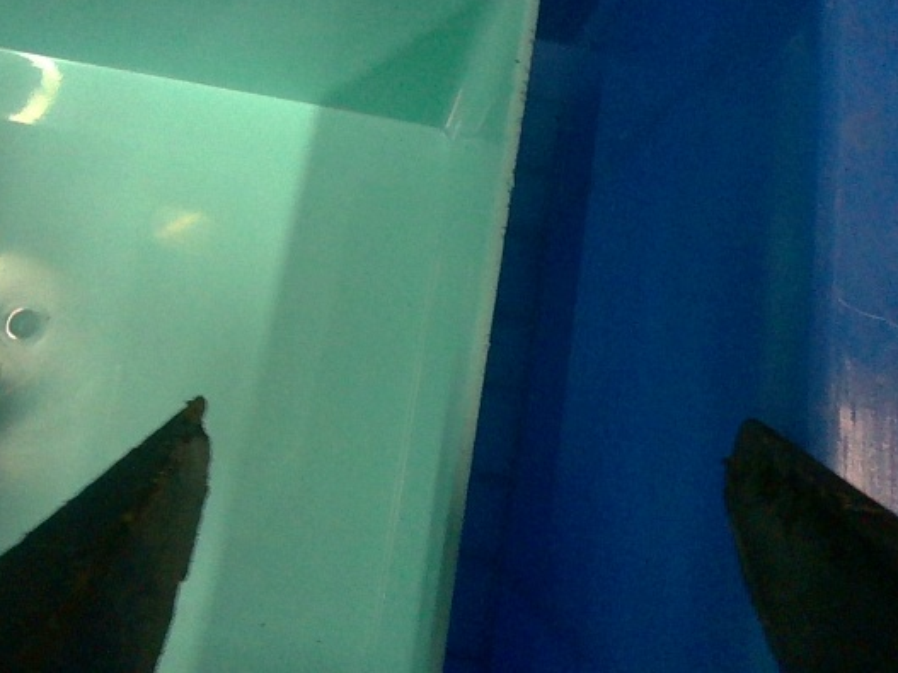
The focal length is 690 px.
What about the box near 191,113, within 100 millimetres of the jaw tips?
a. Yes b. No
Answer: b.
